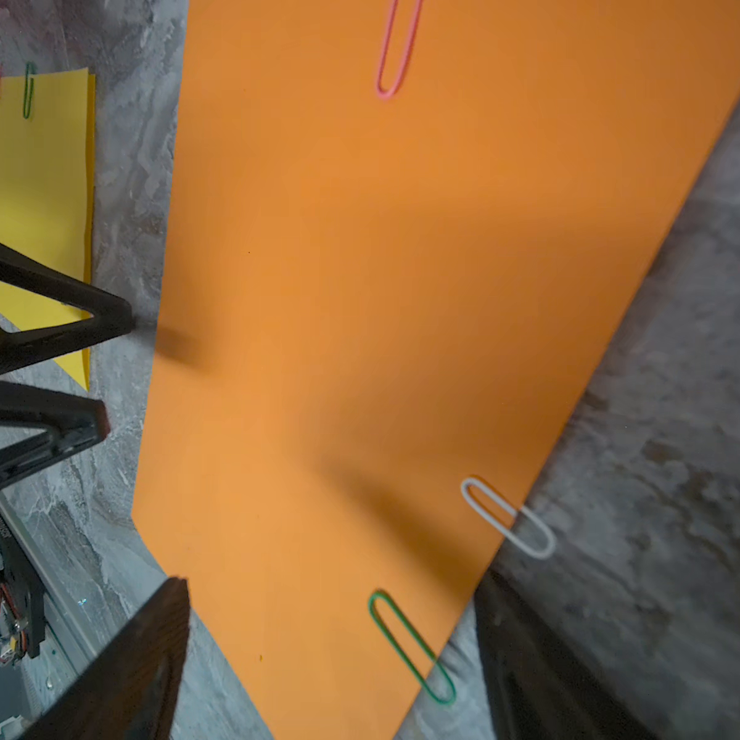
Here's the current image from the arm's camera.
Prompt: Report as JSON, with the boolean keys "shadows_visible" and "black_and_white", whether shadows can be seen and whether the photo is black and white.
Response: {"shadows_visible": true, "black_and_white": false}

Prompt: Compute the displacement from the fingertips to the green clip located at (411, 646) in the end-effector frame.
Response: Right by 2.0 centimeters, down by 2.6 centimeters and forward by 0.6 centimeters

Prompt: Need to align with the white clip located at (508, 517): what's my horizontal and vertical correction?
Response: Right by 3.8 centimeters and up by 1.9 centimeters

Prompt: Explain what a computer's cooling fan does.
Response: It moves air through the computer to carry heat away from its parts.

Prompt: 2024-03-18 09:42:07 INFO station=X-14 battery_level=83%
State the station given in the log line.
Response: Station X-14

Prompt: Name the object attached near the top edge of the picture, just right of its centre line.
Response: It is a pinkish-red paper clip.

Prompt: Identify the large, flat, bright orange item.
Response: It is a sheet of orange paper or card.

